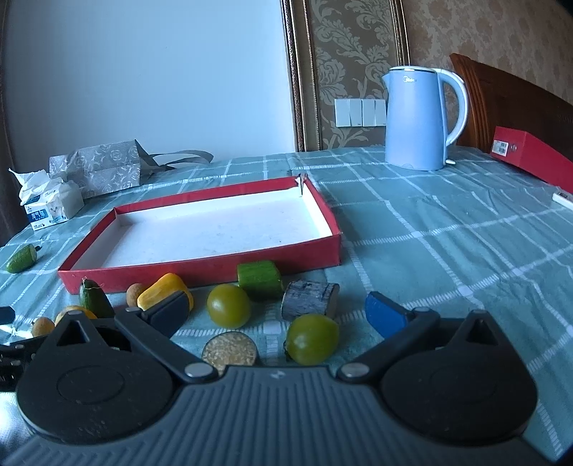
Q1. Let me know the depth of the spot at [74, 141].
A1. 0.774 m

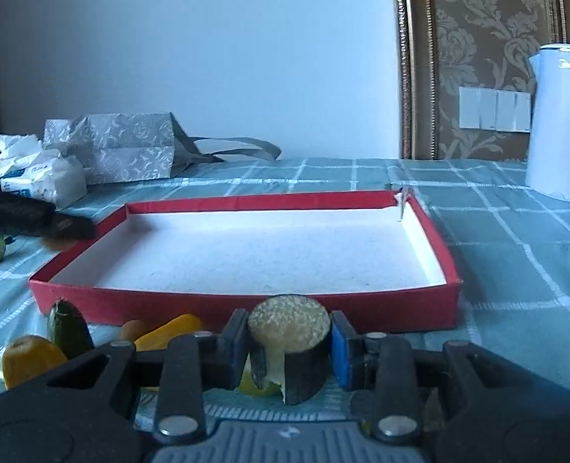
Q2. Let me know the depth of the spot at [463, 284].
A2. 0.275 m

